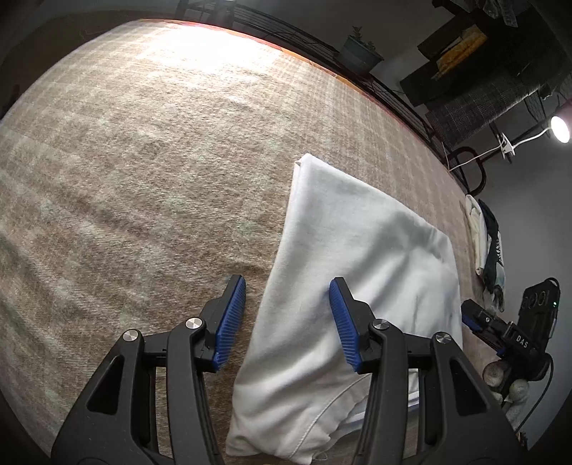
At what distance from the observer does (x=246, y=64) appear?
0.693 feet

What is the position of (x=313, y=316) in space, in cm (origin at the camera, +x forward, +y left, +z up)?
(12.3, -1.6, -5.4)

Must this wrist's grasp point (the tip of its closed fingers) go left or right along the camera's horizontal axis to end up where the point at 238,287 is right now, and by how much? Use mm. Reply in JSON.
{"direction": "left", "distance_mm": 24}

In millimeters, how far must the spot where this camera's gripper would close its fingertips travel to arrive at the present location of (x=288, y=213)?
47

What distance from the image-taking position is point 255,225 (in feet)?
0.472

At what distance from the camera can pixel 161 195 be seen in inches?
4.84

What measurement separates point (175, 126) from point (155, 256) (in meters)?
0.102

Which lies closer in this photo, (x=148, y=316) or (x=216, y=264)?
(x=148, y=316)

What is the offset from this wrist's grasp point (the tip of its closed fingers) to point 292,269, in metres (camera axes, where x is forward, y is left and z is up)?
(0.000, -0.004, 0.009)

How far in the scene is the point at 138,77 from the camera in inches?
5.68

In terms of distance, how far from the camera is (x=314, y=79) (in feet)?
0.843

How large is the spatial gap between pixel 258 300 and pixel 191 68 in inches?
9.19

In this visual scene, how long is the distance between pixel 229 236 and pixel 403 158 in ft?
0.917

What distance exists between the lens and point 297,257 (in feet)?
0.441

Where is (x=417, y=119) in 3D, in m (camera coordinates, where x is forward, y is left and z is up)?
(0.821, -0.623, 0.505)

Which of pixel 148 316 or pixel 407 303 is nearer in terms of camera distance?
pixel 148 316

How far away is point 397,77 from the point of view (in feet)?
3.223

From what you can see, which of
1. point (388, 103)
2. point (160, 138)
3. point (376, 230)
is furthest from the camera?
point (388, 103)

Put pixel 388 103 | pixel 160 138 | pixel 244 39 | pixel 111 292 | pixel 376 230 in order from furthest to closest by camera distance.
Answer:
1. pixel 388 103
2. pixel 244 39
3. pixel 376 230
4. pixel 160 138
5. pixel 111 292

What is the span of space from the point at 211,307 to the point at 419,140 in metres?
0.477

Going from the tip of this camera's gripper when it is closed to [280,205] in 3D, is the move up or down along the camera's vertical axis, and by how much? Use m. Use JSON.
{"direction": "up", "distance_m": 0.050}

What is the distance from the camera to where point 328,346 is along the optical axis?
11.8 centimetres

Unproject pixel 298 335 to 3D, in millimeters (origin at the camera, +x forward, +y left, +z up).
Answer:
(115, -7, -63)

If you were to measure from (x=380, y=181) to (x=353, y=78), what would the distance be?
58.2 cm

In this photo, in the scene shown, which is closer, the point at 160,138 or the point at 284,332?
the point at 284,332

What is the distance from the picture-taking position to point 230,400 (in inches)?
3.73

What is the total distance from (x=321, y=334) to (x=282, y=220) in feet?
0.266
